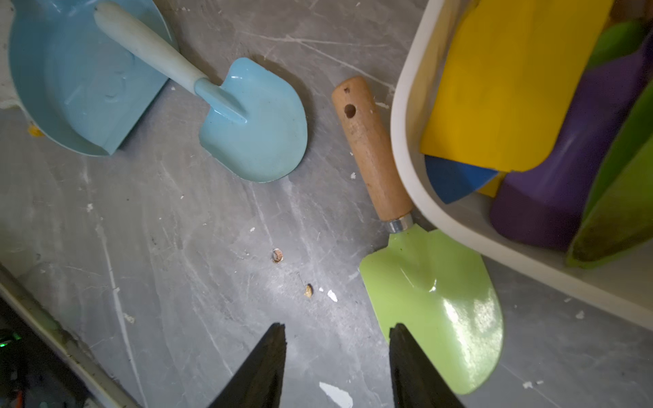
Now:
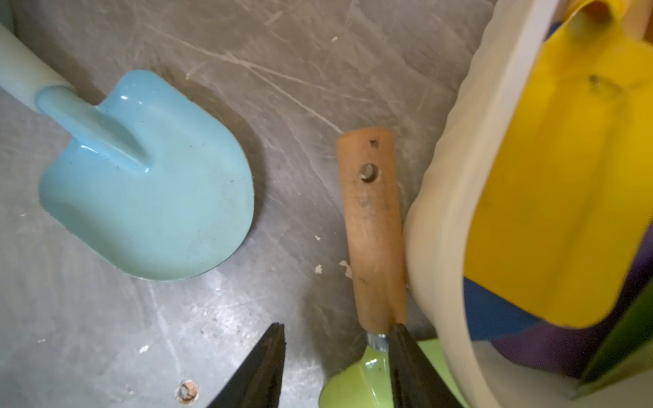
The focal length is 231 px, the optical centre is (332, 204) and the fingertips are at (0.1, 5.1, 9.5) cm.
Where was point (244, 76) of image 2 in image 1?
[298, 49]
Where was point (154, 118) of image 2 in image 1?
[249, 88]
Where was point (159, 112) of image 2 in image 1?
[252, 82]
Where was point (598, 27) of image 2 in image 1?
out of view
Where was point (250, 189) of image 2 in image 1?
[305, 124]
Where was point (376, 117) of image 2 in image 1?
[392, 57]
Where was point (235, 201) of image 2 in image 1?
[296, 133]
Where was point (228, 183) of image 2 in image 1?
[292, 121]
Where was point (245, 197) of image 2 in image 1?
[302, 130]
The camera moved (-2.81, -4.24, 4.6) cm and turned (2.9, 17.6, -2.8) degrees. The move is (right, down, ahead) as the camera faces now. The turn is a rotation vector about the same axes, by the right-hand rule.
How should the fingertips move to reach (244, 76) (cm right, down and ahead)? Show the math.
In image 1: (298, 49)
Lens distortion: small, but non-square pixels can throw off triangulation
Depth by eye ≈ 11.9 cm
Right of the camera ≈ -4.6 cm
Down from the camera ≈ -6.2 cm
From the fingertips = (right, down, depth) - fingertips = (-4.6, -6.2, 11.9) - (0.1, 5.1, 9.5) = (-4.7, -11.3, 2.4) cm
Between the fingers? no
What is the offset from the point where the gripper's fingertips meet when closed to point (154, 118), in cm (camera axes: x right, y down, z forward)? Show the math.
In image 1: (249, 88)
Lens distortion: small, but non-square pixels can throw off triangulation
Depth by eye ≈ 10.9 cm
Right of the camera ≈ -8.5 cm
Down from the camera ≈ -3.8 cm
From the fingertips = (right, down, depth) - fingertips = (-8.5, -3.8, 10.9) - (0.1, 5.1, 9.5) = (-8.6, -8.9, 1.4) cm
Between the fingers? no
